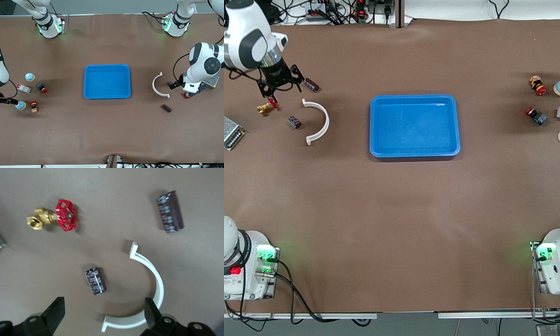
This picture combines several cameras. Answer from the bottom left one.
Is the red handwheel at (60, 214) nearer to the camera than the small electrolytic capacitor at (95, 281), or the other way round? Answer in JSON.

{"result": "red handwheel"}

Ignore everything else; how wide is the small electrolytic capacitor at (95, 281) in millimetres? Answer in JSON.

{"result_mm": 28}

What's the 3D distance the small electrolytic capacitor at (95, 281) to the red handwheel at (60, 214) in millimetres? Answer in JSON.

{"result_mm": 128}

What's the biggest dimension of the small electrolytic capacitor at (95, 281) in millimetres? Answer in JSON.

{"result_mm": 52}

